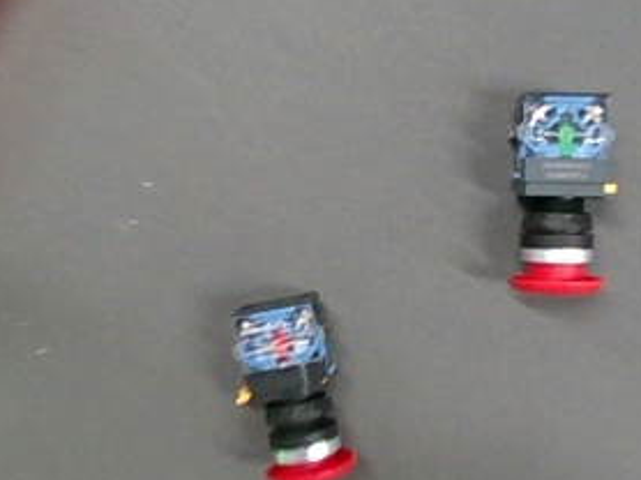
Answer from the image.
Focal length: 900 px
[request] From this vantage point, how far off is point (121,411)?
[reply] It's roughly 15.6 in from the lens.
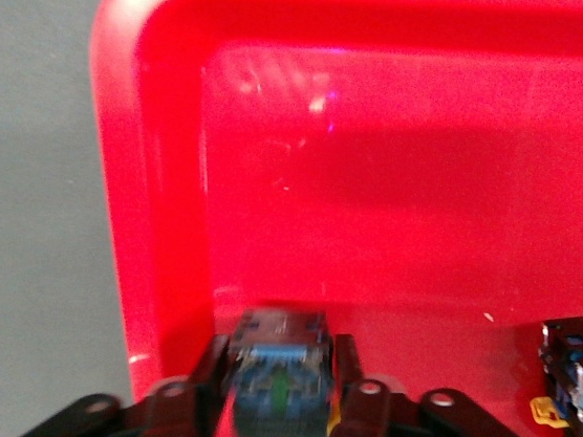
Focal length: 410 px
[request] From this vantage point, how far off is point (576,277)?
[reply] It's roughly 6.0 in from the lens.
